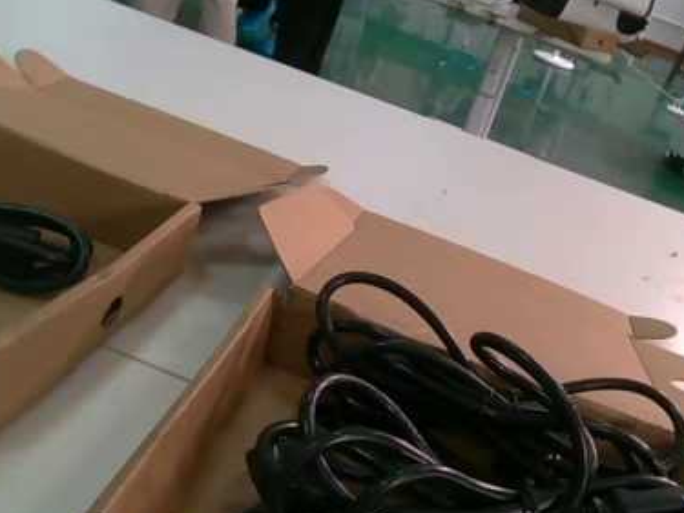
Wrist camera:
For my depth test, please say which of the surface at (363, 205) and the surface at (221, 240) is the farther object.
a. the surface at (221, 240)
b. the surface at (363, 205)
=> b
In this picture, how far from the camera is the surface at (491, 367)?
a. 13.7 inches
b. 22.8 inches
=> a
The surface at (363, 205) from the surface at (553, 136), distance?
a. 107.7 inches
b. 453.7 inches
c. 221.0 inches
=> a
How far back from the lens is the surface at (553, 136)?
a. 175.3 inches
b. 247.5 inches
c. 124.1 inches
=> c
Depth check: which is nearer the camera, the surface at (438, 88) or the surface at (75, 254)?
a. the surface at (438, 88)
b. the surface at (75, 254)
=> b
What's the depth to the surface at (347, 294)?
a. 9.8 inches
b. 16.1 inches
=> b
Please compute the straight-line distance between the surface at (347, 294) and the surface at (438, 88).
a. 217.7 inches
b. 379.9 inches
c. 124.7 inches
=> c
